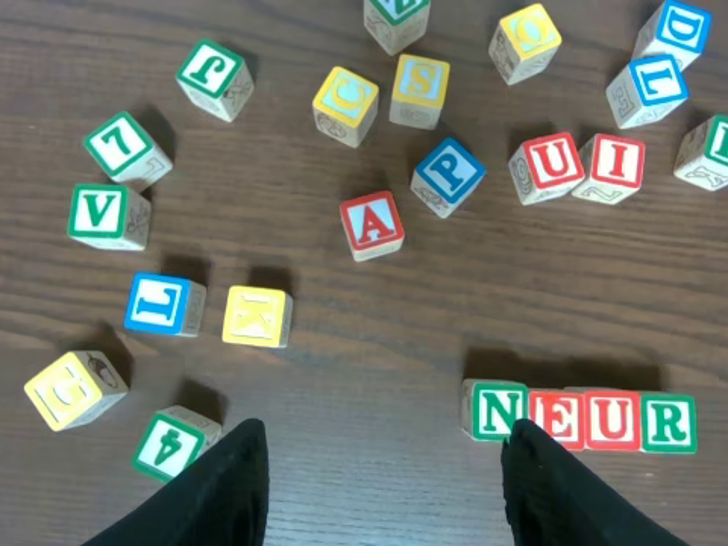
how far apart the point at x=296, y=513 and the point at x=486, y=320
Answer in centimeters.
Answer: About 15.5 centimetres apart.
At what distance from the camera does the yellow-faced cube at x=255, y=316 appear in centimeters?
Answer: It's 26.4 centimetres away.
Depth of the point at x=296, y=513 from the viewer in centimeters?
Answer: Depth: 27.7 centimetres.
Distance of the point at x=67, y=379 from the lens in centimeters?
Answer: It's roughly 25.9 centimetres from the lens.
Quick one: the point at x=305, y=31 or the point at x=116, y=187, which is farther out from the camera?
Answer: The point at x=305, y=31 is the more distant one.
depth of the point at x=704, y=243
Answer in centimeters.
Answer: Its depth is about 30.0 centimetres.
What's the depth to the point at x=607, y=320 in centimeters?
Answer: 29.3 centimetres, roughly.
